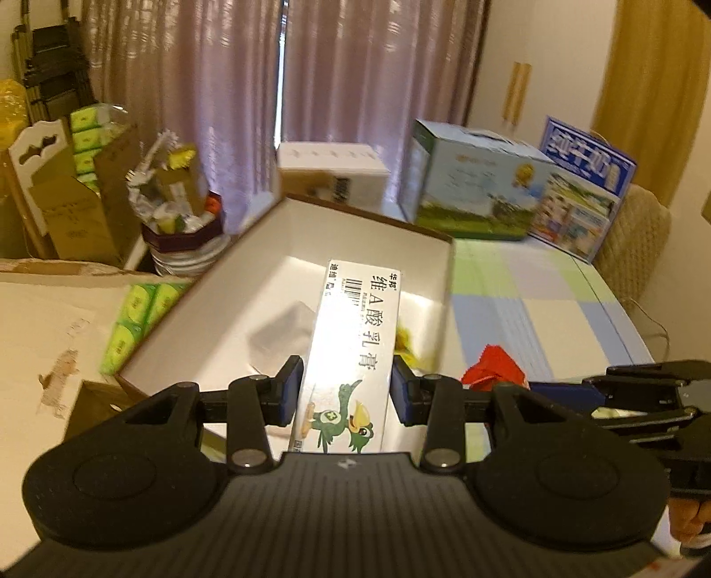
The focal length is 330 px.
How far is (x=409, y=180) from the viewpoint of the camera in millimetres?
620

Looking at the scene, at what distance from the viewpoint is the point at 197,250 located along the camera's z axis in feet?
3.186

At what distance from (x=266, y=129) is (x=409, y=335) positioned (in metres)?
1.236

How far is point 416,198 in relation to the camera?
585 mm

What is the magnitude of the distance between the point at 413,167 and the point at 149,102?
1.334 meters

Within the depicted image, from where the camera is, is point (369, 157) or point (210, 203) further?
point (210, 203)

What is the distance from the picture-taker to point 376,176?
1.691ft

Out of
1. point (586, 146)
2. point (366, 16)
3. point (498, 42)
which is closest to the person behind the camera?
point (586, 146)

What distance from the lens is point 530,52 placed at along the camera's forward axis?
745mm

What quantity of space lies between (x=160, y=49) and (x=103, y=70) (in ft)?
1.171

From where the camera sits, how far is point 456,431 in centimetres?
6.7

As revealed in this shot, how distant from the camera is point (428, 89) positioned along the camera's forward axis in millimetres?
1218

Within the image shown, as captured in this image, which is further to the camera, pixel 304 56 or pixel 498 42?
pixel 304 56

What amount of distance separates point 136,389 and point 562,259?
31.03 inches

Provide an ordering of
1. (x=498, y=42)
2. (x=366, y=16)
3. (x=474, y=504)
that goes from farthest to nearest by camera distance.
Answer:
(x=366, y=16) > (x=498, y=42) > (x=474, y=504)

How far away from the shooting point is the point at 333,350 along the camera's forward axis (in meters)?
0.129

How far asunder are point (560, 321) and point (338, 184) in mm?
441

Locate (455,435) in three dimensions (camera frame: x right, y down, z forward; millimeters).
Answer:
(24, 34, 66)

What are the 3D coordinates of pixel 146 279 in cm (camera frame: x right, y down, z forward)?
(-55.2, -0.9, 79.5)

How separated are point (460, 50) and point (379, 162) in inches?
40.26

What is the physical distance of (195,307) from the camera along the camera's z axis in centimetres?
31.1

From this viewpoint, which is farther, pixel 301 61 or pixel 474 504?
pixel 301 61

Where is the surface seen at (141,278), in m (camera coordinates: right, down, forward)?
(-0.575, -0.012, 0.801)
